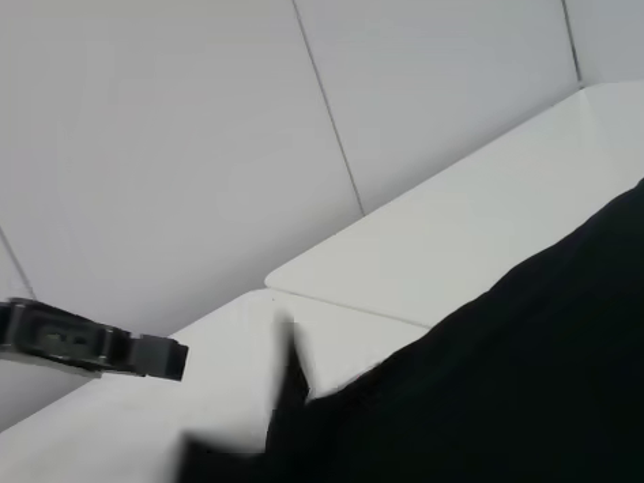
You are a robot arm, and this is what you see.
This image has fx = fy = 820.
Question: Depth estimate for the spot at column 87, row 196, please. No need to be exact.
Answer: around 83 cm

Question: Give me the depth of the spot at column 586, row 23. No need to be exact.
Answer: around 109 cm

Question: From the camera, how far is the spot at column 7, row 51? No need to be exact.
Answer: around 77 cm

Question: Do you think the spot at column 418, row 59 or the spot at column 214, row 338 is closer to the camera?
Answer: the spot at column 214, row 338

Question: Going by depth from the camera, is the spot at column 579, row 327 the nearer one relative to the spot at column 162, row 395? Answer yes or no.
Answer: yes

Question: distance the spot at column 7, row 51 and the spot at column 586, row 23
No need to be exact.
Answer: around 71 cm

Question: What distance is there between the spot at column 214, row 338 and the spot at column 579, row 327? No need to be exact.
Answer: around 35 cm

